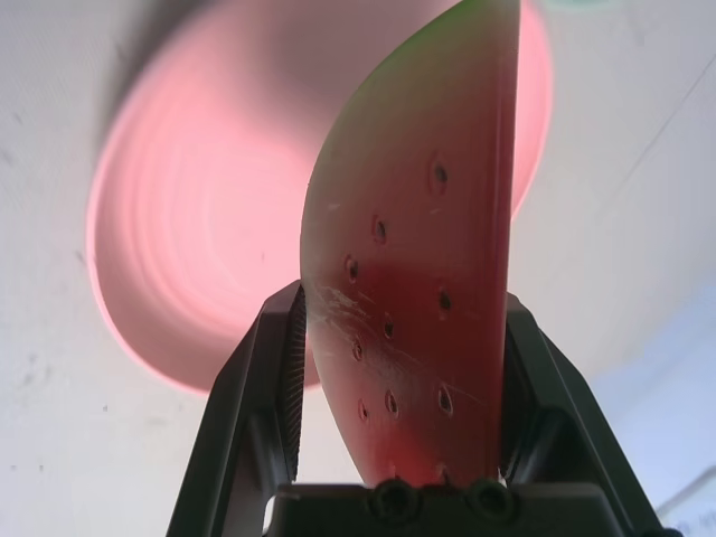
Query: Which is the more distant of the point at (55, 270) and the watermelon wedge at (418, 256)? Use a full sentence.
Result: As for the point at (55, 270) and the watermelon wedge at (418, 256), the farther away is the point at (55, 270).
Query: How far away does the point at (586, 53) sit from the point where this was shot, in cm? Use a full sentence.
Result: In this image, the depth of the point at (586, 53) is roughly 19.9 cm.
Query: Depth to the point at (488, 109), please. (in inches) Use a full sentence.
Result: Measured from the camera, the point at (488, 109) is 2.6 in away.
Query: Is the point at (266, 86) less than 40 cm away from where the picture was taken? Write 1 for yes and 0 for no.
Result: 1
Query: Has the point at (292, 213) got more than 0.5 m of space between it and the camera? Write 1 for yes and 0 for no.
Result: 0
